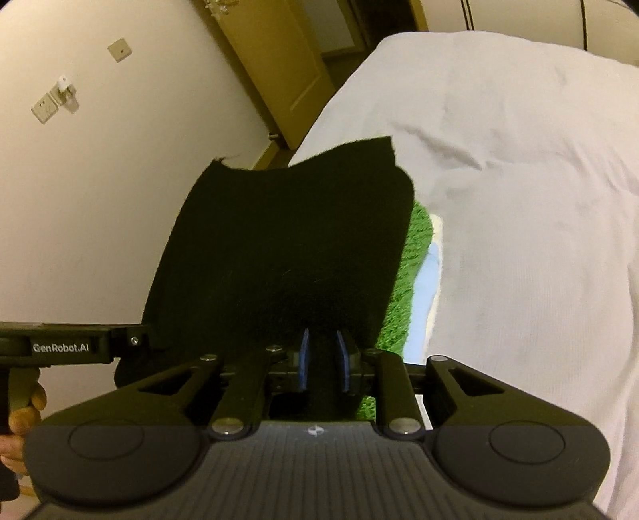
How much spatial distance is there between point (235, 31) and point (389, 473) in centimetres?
153.8

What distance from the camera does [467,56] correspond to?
52.5cm

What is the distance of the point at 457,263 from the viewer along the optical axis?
30.7 cm

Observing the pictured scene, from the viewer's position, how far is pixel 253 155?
174.7 cm

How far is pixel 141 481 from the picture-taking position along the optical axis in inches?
1.41

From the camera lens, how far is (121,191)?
0.970 meters

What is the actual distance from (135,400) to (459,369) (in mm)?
93

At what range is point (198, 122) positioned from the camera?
1.200m

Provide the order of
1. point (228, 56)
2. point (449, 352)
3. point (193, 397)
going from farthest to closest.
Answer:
point (228, 56)
point (449, 352)
point (193, 397)

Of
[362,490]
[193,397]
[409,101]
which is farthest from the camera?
[409,101]

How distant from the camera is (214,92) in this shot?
1206 mm

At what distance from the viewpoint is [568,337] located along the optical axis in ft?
0.718

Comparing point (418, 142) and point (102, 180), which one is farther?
point (102, 180)

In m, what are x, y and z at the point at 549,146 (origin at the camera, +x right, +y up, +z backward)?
(0.350, 0.191, -0.315)

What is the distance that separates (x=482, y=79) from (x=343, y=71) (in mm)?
2615

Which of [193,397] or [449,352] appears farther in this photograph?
[449,352]

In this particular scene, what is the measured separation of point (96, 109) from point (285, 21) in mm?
1080

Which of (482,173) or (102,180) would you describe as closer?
(482,173)

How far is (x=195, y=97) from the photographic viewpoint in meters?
1.123

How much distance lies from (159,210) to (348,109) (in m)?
0.989

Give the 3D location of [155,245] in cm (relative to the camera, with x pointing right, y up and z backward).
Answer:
(-72.4, 12.4, -118.0)

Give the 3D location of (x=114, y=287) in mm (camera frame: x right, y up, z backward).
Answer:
(-839, -59, -1018)

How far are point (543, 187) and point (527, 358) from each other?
0.230m
